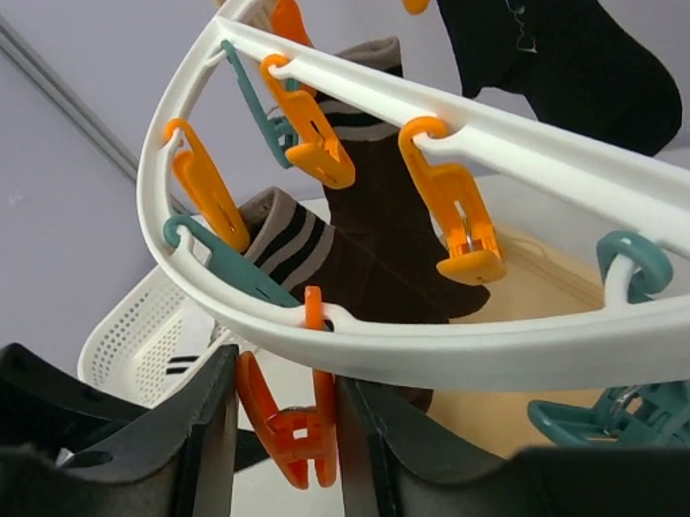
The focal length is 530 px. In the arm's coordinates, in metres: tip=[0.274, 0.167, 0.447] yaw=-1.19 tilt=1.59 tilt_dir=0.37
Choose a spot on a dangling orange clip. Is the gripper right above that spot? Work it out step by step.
Dangling orange clip: at (277, 427)
Going straight down, the gripper lands at: (286, 360)
Error right in the picture ≈ -0.009 m
Error up in the picture ≈ -0.012 m
Picture right, in the arm's axes = (cos(yaw), sin(yaw)) = (cos(-1.19), sin(-1.19)) = (0.372, -0.928)
Picture up, in the arm's axes = (-sin(yaw), cos(yaw)) = (0.928, 0.372)
Move = error right · picture right + error up · picture up = -0.009 · (0.372, -0.928) + (-0.012) · (0.928, 0.372) = (-0.014, 0.004) m
Goal = tip + move = (0.274, 0.167) + (-0.014, 0.004) = (0.260, 0.171) m
Distance to move = √((-0.014)² + 0.004²) = 0.015 m
Lined up (within 0.02 m)? 0.015 < 0.02, so yes
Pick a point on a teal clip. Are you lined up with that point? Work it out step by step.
Teal clip: at (280, 137)
Going straight down, the gripper lands at: (286, 360)
Error right in the picture ≈ -0.009 m
Error up in the picture ≈ 0.135 m
Picture right, in the arm's axes = (cos(yaw), sin(yaw)) = (cos(-1.19), sin(-1.19)) = (0.372, -0.928)
Picture up, in the arm's axes = (-sin(yaw), cos(yaw)) = (0.928, 0.372)
Move = error right · picture right + error up · picture up = -0.009 · (0.372, -0.928) + 0.135 · (0.928, 0.372) = (0.122, 0.059) m
Goal = tip + move = (0.274, 0.167) + (0.122, 0.059) = (0.396, 0.226) m
Distance to move = √(0.122² + 0.059²) = 0.136 m
Lined up (within 0.02 m)? 0.136 ≥ 0.02, so no
